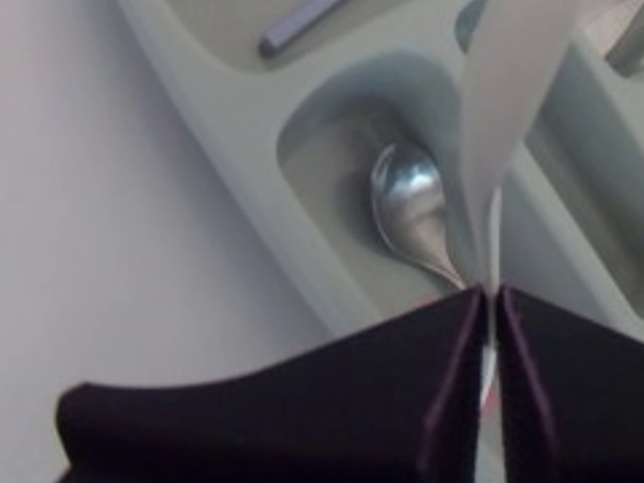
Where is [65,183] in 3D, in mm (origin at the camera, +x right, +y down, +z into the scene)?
(-76, -14, 168)

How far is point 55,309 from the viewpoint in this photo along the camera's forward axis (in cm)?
16.1

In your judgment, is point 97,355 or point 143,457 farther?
point 97,355

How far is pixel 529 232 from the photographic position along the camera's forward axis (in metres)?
0.177

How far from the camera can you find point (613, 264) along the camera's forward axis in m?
0.205

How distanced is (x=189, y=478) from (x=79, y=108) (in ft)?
0.470

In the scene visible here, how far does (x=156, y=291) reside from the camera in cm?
17.2

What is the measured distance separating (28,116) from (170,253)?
2.32 inches

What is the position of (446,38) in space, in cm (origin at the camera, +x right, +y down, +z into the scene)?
(3.5, -5.9, 16.9)

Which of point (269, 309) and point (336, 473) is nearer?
point (336, 473)

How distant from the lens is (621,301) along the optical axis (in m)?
0.175

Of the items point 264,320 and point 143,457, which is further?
point 264,320

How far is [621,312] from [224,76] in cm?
13.7

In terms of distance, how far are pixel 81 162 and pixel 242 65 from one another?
6.0 centimetres

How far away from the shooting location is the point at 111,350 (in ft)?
0.542

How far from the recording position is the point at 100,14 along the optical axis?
0.177 metres

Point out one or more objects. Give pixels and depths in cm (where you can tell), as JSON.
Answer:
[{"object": "slim pale utensil", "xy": [529, 9]}, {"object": "lone spoon", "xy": [411, 199], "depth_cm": 18.6}]

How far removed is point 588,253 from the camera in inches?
6.84
